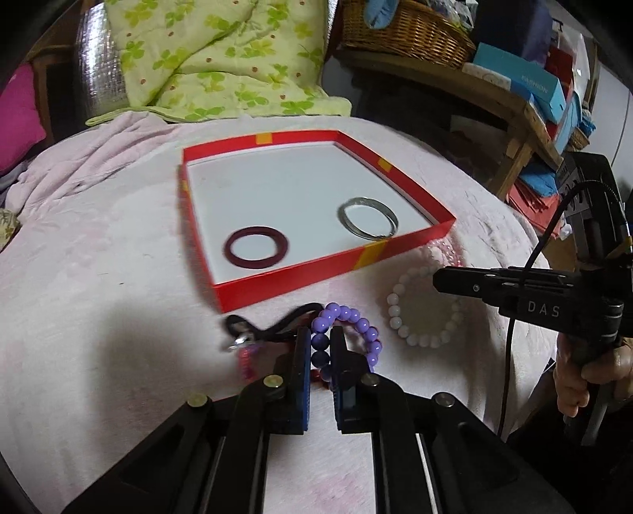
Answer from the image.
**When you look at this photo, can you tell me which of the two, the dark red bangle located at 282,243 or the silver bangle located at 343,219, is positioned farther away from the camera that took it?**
the silver bangle

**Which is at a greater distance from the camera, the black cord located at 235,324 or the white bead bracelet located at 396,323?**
the white bead bracelet

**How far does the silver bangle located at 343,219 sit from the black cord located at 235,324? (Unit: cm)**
roughly 15.0 cm

